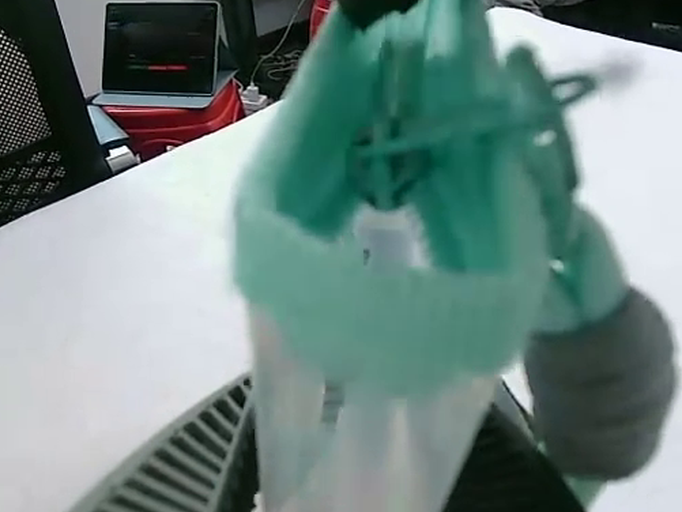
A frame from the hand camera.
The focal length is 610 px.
greater camera distance (pixel column 658, row 467, pixel column 630, row 251):
Pixel column 630, row 251
greater camera distance (the laptop at column 159, row 51, pixel column 164, row 455):
The laptop at column 159, row 51
greater camera distance (pixel column 142, row 75, pixel column 630, row 78):
Pixel column 142, row 75
greater camera distance (pixel column 226, row 275, pixel column 33, row 462):
Pixel column 226, row 275
